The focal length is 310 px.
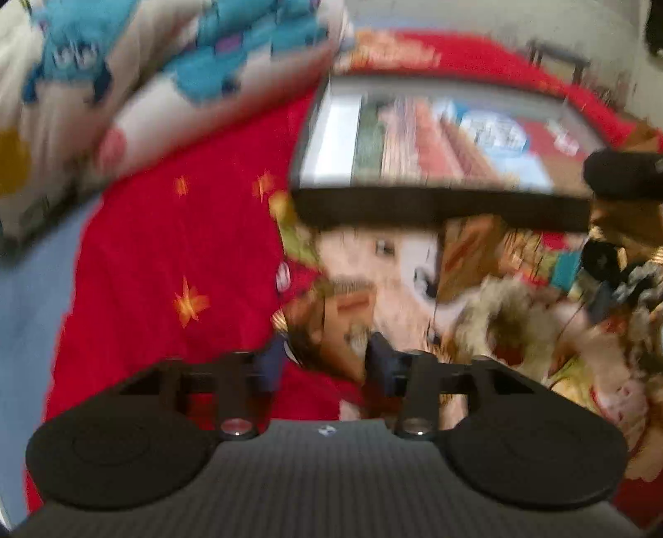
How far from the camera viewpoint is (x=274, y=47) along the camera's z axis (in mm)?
291

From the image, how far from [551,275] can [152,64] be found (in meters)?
0.46

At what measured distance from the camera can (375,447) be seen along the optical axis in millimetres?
54

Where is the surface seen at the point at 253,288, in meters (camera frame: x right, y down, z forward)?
(-0.046, 0.015, 0.187)

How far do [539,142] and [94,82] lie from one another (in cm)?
47.6

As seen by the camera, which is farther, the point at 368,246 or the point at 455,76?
the point at 455,76

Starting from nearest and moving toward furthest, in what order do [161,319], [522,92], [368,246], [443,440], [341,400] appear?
[443,440] < [341,400] < [161,319] < [368,246] < [522,92]

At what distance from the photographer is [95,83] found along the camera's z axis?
0.702 ft

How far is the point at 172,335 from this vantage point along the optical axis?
16.4 centimetres

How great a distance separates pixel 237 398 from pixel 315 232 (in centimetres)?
15.6

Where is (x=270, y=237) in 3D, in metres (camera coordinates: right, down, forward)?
(-0.040, -0.018, 0.214)

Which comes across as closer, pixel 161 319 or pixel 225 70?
pixel 161 319

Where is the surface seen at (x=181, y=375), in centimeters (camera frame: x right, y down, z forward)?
(-4.4, 3.4, 8.1)

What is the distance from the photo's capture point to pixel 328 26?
0.31 metres

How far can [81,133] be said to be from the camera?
23.9 centimetres

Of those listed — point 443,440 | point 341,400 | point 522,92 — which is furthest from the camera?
point 522,92

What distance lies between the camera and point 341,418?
14.1cm

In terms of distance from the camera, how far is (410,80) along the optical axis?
310mm

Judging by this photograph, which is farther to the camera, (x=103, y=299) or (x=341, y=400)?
(x=103, y=299)

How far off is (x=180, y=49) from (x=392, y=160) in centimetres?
29.2

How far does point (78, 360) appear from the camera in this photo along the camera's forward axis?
0.16 meters

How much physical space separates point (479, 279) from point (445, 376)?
0.317 feet

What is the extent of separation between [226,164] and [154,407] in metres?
0.26
